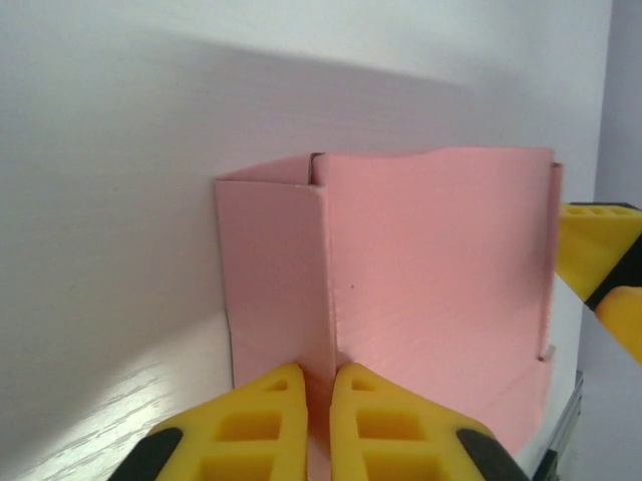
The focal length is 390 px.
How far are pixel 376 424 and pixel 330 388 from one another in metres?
0.018

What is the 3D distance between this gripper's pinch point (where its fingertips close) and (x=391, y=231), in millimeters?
41

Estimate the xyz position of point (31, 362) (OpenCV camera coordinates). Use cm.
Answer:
(-6.1, 2.6, 8.3)

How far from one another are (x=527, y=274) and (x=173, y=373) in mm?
150

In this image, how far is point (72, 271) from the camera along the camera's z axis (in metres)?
0.087

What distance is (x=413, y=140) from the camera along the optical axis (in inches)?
7.61

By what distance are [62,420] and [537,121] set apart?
40.0 cm

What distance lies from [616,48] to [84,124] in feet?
2.318

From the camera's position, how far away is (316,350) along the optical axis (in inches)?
3.53

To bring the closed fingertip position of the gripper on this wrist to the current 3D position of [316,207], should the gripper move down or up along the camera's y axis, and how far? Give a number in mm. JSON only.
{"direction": "up", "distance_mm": 41}

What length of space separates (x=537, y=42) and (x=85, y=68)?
0.361m

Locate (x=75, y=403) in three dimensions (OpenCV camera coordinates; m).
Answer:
(-0.056, 0.038, 0.090)

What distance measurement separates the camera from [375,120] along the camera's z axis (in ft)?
0.548

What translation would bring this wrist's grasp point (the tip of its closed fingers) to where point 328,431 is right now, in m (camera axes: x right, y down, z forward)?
(0.001, 0.009, -0.003)

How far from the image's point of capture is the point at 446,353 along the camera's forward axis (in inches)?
5.05

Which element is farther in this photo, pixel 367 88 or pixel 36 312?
pixel 367 88

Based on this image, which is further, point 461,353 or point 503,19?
point 503,19

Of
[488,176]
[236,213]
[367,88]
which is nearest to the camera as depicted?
[236,213]

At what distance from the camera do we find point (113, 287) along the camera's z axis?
0.094m

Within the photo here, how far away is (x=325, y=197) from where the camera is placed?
0.269ft

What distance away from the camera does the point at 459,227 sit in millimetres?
126

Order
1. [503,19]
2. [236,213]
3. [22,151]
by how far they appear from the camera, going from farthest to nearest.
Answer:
[503,19], [236,213], [22,151]

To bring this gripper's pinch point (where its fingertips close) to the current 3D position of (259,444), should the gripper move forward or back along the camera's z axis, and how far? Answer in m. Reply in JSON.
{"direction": "back", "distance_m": 0.033}

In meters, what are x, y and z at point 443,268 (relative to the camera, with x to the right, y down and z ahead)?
(0.039, 0.009, 0.122)

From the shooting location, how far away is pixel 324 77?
14.0cm

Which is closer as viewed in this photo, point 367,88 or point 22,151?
point 22,151

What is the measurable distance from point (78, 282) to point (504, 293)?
148 mm
